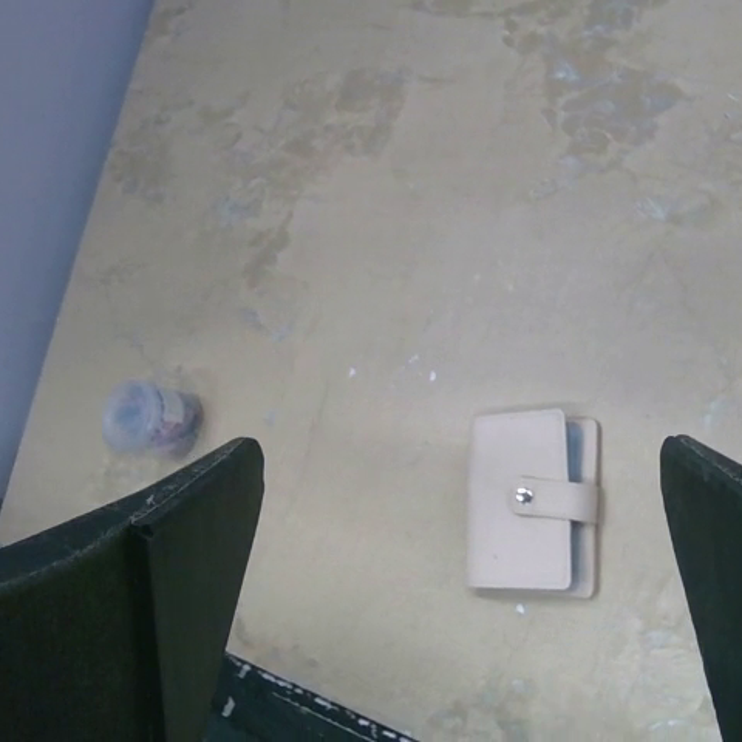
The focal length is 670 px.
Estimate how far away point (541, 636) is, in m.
0.40
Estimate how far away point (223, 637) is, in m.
0.13
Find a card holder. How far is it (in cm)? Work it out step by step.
Location: (534, 452)
Opposite edges: (532, 590), (535, 412)
Apparent span = √((535 - 532)² + (590 - 412)²) = 178 px
Physical span ≈ 10.4 cm
Depth = focal length × physical span / apparent span = 670 × 10.4 / 178 = 39.1 cm
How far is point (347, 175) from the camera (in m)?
0.55
